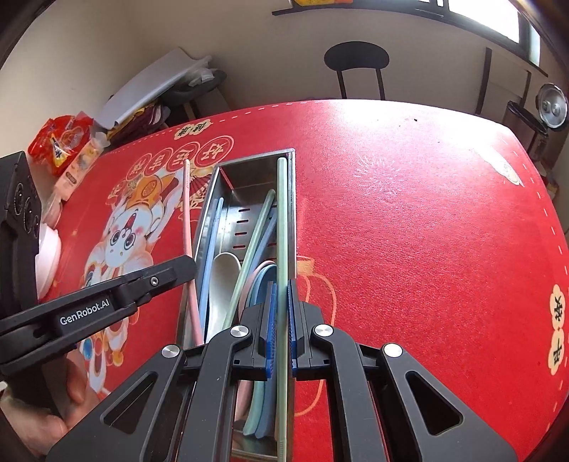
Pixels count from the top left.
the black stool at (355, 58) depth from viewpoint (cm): 55
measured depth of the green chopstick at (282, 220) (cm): 15
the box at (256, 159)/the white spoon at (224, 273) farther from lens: box
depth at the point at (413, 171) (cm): 22
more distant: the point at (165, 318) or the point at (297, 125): point at (297, 125)
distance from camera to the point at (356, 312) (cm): 17
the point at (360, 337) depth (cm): 16
